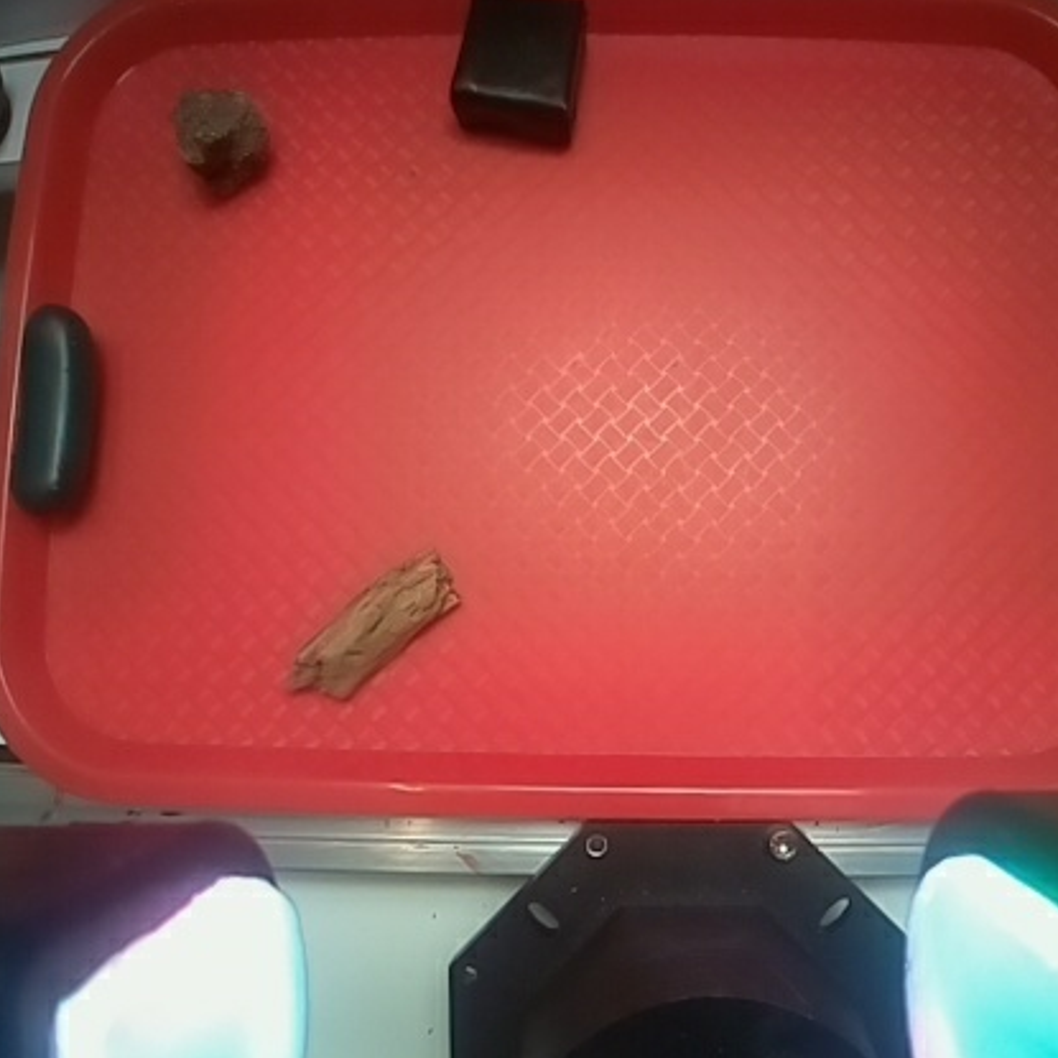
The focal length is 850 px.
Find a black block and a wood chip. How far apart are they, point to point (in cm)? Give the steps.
Black block: pixel (518, 59), depth ≈ 27.1 cm
Wood chip: pixel (373, 625), depth ≈ 26.4 cm
Gap in the image plane ≈ 19.1 cm
Depth gap = 27.1 - 26.4 = 0.7 cm
Straight-line distance = sqrt(gap in the image plane^2 + depth gap^2) = sqrt(19.1^2 + 0.7^2) = 19.1 cm
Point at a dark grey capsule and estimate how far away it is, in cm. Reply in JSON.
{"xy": [52, 406], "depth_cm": 26.2}
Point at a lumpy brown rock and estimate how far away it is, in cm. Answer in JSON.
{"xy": [223, 133], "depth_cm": 27.0}
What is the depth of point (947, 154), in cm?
28.4
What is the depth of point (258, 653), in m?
0.268
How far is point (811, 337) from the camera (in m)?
0.278
